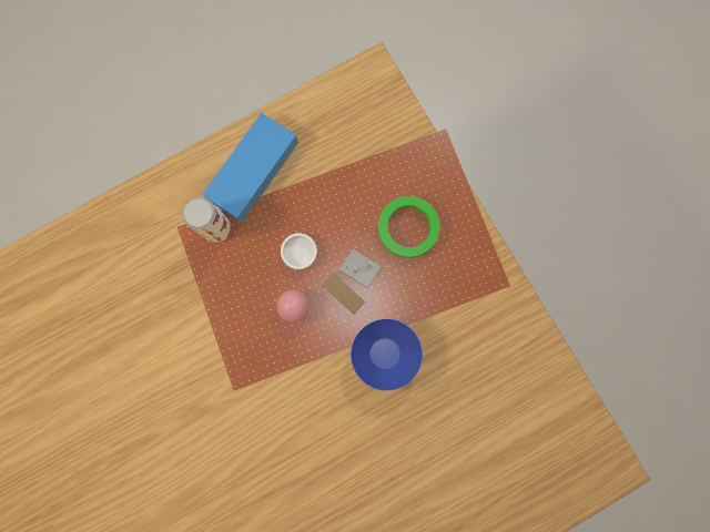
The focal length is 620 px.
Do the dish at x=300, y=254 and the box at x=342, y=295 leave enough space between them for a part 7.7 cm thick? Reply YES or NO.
NO
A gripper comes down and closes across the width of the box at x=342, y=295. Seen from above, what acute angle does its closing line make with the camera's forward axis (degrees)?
43
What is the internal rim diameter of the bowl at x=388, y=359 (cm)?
11.8
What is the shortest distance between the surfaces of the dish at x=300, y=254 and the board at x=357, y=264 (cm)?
4.6
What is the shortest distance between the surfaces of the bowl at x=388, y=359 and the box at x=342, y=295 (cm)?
4.0
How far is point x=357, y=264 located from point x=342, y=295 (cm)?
6.3
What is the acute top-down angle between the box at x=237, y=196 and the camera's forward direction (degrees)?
35
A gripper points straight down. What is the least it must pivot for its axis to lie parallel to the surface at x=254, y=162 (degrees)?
90
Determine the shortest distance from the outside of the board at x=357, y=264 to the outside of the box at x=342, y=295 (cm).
1.1
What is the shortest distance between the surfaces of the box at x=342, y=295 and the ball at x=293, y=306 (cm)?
3.4
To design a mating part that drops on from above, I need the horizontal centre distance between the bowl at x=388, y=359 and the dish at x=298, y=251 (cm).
23.5
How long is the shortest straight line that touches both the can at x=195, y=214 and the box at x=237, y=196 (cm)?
0.6
